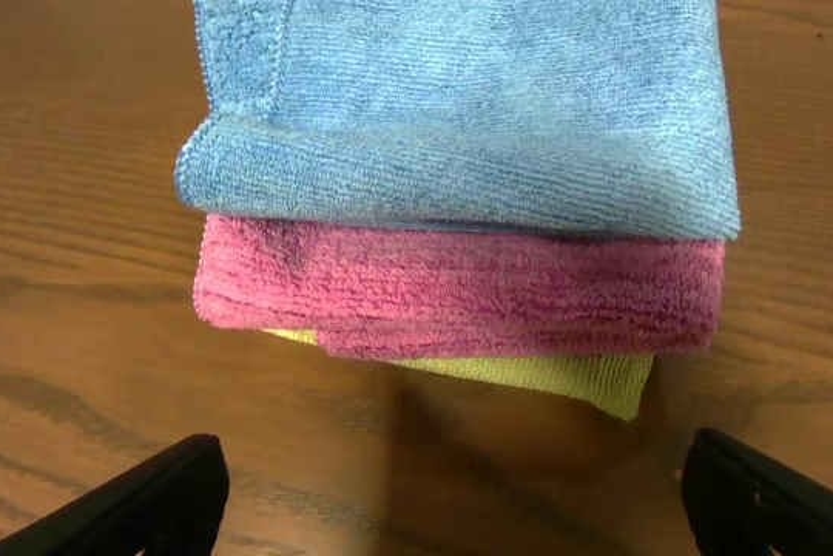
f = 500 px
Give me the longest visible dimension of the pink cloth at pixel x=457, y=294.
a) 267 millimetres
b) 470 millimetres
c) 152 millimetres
c)

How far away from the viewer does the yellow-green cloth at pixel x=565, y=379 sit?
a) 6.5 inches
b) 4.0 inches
a)

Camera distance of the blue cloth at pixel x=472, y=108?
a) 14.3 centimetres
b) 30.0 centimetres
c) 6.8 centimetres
a)

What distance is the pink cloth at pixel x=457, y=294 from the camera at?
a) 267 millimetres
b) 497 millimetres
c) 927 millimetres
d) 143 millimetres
d)

